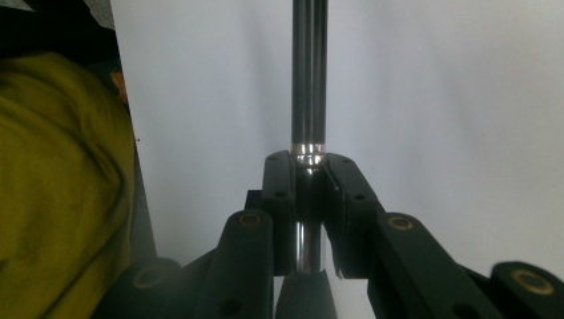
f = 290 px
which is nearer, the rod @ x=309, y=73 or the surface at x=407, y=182 the rod @ x=309, y=73
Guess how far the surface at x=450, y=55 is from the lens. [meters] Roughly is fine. 0.18 m
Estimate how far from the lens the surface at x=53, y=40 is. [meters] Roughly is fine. 0.31 m
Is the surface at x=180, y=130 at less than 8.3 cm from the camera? no
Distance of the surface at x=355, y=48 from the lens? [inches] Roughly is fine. 7 in
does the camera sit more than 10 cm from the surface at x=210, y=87 yes
